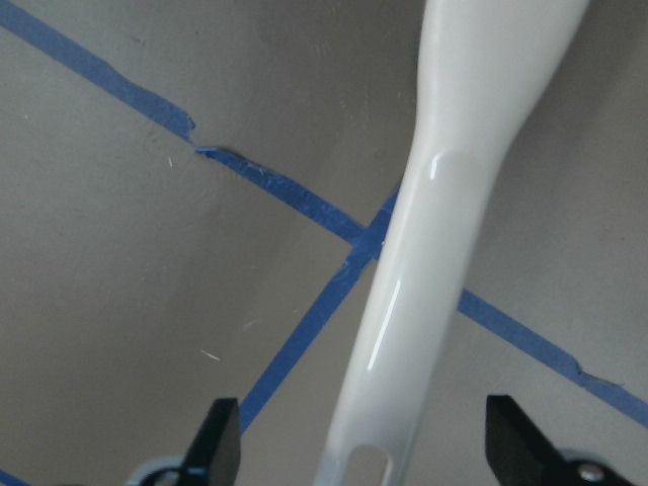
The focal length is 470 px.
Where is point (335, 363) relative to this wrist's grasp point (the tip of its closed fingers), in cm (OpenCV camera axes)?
(-0.8, -0.3, 5.5)

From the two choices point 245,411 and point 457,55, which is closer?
point 457,55

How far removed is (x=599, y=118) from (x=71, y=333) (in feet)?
0.803

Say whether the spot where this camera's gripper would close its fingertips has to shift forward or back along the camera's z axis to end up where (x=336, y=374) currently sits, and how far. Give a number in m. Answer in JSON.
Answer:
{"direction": "forward", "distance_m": 0.057}

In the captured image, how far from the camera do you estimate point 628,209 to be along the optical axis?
175 millimetres

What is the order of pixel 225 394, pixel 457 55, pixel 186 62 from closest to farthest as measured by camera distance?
pixel 457 55, pixel 186 62, pixel 225 394

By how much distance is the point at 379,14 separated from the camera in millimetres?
161

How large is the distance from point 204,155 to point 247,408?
0.409 ft

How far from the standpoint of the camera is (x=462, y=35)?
0.377 feet

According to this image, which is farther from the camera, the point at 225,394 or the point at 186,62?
the point at 225,394

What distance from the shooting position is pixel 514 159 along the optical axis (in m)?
0.173

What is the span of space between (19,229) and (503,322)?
0.216 meters

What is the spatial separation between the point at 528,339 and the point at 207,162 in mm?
153

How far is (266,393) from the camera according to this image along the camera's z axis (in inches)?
8.86

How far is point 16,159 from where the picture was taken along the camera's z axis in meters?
0.196

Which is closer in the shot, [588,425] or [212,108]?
[212,108]

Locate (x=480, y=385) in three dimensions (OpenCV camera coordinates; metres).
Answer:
(0.068, 0.066, 0.211)

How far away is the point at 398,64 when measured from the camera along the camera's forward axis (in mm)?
166

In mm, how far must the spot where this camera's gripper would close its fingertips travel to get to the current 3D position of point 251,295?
75

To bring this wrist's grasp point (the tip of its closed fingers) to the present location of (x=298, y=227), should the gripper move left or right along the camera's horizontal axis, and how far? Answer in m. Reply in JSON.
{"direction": "left", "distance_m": 0.024}

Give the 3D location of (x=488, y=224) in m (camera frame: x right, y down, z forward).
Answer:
(0.062, -0.006, 0.183)

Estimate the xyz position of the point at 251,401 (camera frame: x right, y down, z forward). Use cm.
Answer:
(-3.8, 7.9, 22.8)

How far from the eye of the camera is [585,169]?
0.563ft

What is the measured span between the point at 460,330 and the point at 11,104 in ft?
0.681

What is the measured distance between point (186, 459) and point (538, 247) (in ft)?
0.479

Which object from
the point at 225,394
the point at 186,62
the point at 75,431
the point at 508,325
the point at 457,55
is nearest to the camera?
the point at 457,55

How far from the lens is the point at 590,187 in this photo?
17.4 centimetres
